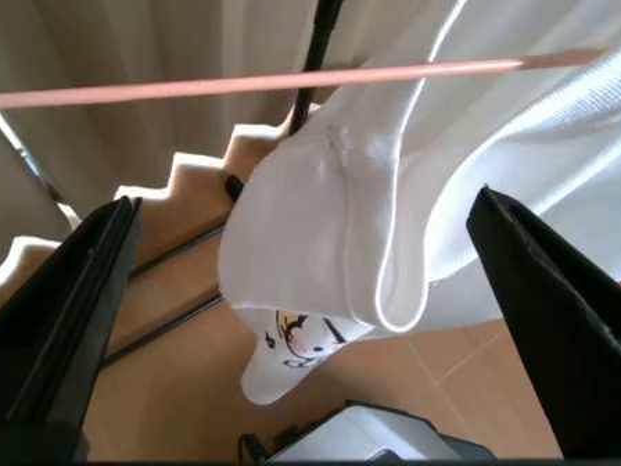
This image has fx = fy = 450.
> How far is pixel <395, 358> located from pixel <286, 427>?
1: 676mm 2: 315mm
2: 315mm
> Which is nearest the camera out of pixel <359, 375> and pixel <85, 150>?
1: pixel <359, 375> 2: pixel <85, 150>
2: pixel <85, 150>
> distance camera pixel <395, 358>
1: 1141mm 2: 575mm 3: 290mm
1: 1141mm
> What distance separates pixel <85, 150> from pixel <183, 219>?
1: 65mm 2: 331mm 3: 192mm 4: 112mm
2: 331mm
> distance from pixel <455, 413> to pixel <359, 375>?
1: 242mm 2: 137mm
1: 242mm
